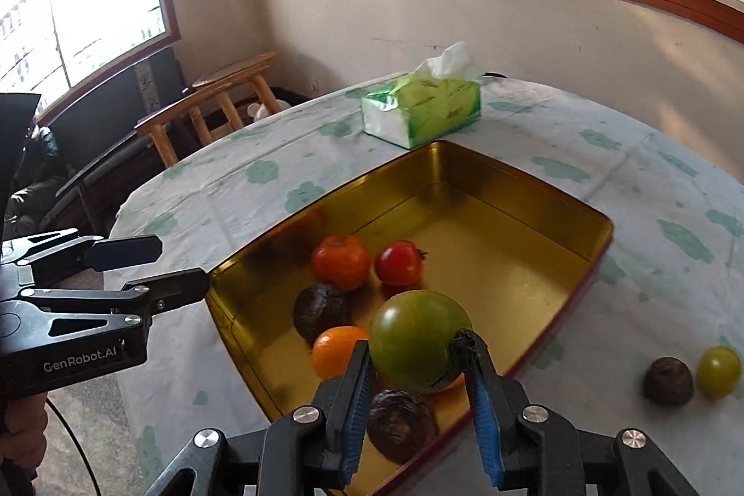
Q: Is it wrong to say that the green tomato at (419, 338) sits left of the dark fruit at (668, 380) from the camera's point of view?
A: no
Q: In the OpenGL convention, where the camera looks down the negative z axis, which object has a z value nearer to zero, the green tomato at (419, 338) or the dark fruit at (668, 380)?
A: the green tomato
Q: When painting this scene from back to front, would the dark fruit at (668, 380) be painted before the green tomato at (419, 338)?
A: yes
Q: Suppose the robot is aiming for the green tomato at (419, 338) but is positioned above the dark fruit at (668, 380) by mistake. To fix this, should it move right or left?
A: left
